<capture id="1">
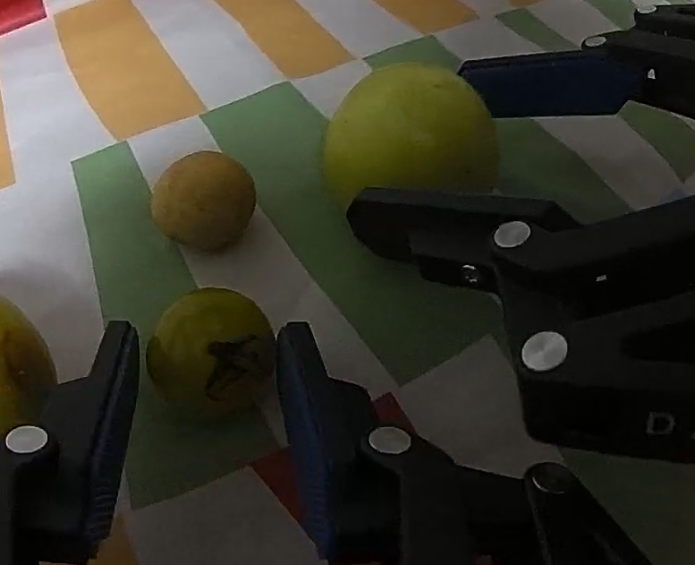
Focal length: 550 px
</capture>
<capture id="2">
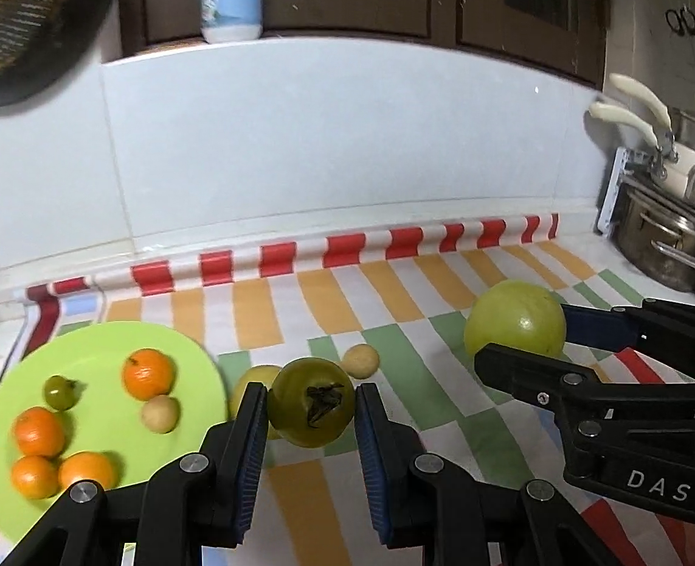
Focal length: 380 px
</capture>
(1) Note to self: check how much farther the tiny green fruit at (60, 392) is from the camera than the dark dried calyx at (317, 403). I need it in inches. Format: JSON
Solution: {"estimate_in": 4.3}
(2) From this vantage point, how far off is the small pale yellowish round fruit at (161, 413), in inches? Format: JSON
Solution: {"estimate_in": 8.5}
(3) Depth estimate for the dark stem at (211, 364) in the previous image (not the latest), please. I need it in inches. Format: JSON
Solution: {"estimate_in": 4.3}
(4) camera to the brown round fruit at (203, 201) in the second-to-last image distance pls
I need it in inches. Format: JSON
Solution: {"estimate_in": 5.5}
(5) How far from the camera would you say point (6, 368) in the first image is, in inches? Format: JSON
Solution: {"estimate_in": 3.6}
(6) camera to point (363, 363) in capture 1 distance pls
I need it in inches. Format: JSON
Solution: {"estimate_in": 5.5}
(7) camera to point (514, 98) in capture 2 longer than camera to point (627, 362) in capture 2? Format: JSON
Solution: {"estimate": true}
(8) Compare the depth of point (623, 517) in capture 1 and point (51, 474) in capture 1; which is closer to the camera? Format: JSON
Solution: {"estimate": "point (51, 474) in capture 1"}
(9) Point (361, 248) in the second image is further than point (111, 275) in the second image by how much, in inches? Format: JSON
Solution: {"estimate_in": 3.6}
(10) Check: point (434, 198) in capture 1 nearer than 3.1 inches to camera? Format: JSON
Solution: {"estimate": false}
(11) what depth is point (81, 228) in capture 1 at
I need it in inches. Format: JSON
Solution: {"estimate_in": 6.0}
